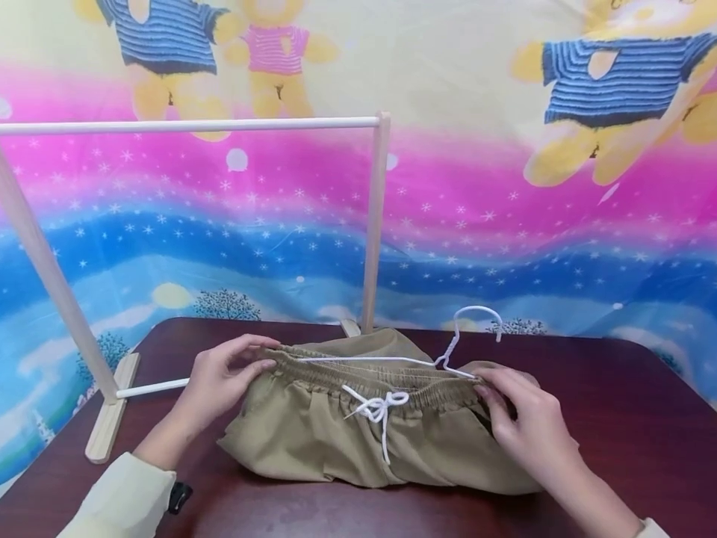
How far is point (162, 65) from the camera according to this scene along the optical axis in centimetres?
45.5

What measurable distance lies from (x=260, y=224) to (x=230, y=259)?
0.104 m

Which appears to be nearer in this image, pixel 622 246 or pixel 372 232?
pixel 372 232

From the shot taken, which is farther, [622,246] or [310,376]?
[622,246]

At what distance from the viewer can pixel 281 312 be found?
2.374ft

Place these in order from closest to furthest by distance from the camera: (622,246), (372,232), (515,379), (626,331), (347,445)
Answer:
(515,379) → (347,445) → (372,232) → (622,246) → (626,331)

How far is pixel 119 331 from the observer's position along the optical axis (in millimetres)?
625

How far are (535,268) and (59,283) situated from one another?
0.726m

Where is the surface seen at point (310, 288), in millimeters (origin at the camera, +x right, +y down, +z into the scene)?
(-98, 44, 698)

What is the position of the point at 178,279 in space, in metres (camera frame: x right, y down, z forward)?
(-0.366, 0.024, 0.688)

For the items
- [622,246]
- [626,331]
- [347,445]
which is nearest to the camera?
[347,445]

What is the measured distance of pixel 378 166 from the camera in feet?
1.518

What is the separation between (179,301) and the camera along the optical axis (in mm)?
719

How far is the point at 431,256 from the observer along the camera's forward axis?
604mm

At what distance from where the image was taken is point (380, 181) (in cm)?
47.2

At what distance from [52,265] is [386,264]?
1.574 feet

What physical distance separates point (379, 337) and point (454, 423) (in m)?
0.216

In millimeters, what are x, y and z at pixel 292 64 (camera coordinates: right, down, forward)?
(-90, -311, 473)

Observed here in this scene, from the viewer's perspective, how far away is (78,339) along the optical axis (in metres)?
0.445

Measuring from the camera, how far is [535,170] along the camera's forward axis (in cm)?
49.4

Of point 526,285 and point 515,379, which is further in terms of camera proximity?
point 526,285

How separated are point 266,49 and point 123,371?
23.94 inches

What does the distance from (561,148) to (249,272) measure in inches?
21.12
